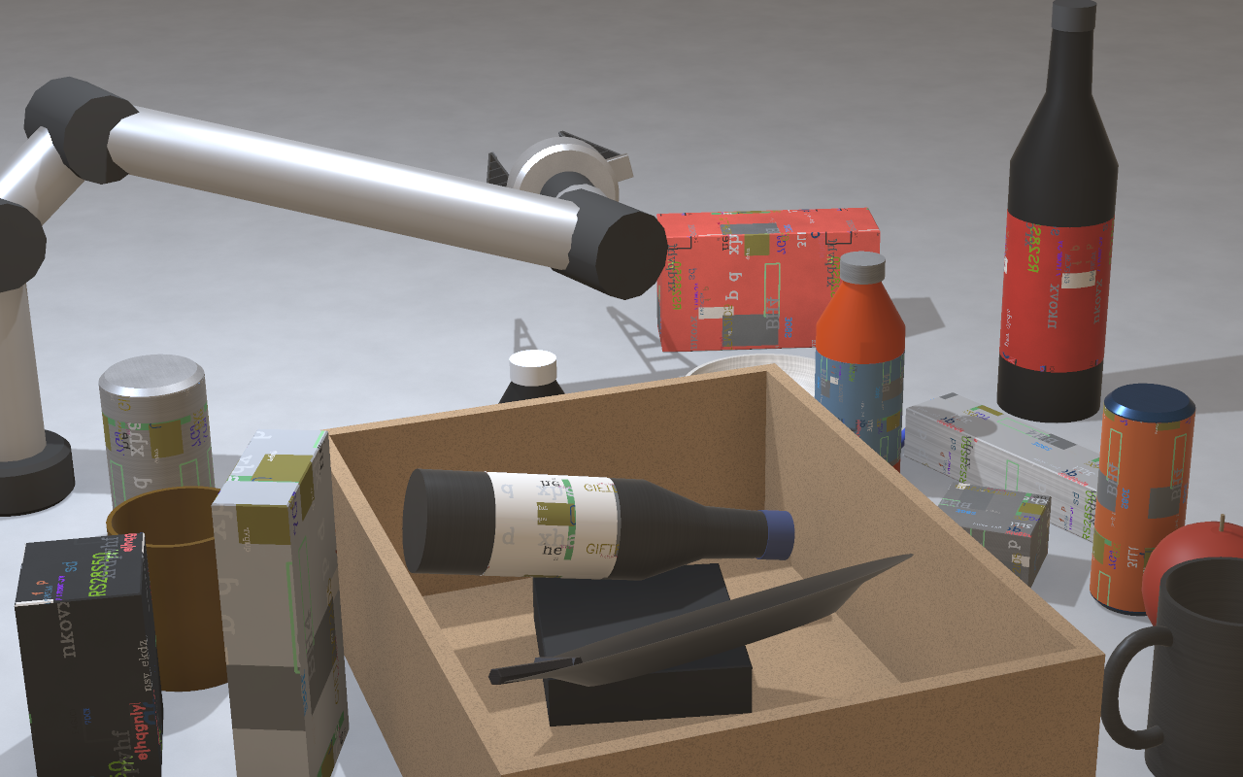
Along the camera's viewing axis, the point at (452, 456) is 1.33 m out.
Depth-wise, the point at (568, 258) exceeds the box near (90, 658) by 0.29 m.
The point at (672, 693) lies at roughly 1.21 m from the camera.
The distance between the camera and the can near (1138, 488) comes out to 1.29 m.
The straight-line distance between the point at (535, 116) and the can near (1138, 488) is 1.23 m.
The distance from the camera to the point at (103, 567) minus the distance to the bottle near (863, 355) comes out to -0.30 m.
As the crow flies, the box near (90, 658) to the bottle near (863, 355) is 0.56 m.
